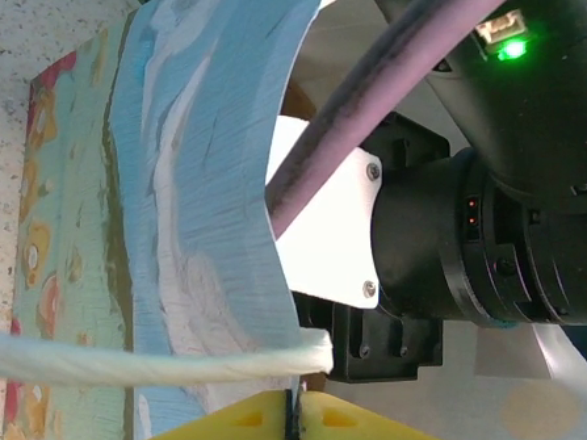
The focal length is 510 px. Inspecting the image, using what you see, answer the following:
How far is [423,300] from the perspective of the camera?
0.17 meters

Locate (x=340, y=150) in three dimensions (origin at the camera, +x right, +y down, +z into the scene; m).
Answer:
(0.007, -0.011, 0.079)

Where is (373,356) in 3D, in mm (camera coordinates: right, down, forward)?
(27, 47, 175)

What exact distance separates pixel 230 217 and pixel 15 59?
0.873ft

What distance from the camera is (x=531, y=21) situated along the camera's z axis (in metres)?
0.08

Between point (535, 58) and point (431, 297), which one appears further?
point (431, 297)

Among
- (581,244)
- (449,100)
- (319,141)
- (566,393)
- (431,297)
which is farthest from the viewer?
(566,393)

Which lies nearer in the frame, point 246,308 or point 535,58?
point 535,58

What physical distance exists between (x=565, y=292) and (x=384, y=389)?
10.1 centimetres

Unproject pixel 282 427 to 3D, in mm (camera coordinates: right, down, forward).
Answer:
(-2, 30, 73)

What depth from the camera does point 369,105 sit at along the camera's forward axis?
7.3cm

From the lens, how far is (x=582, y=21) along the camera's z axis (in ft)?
0.25

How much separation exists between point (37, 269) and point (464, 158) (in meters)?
0.20

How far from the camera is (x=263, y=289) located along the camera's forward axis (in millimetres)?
96

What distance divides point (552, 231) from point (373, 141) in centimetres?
7.4

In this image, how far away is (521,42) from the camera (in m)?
0.08

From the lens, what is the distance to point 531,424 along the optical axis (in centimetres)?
19.8

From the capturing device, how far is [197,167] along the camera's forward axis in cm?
11.4

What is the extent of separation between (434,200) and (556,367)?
0.09 meters

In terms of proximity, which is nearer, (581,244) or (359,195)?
(581,244)

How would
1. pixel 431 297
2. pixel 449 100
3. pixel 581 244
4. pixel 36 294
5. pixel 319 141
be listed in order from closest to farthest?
pixel 319 141 < pixel 449 100 < pixel 581 244 < pixel 431 297 < pixel 36 294

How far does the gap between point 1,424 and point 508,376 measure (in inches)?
10.32

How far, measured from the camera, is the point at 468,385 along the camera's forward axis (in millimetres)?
208
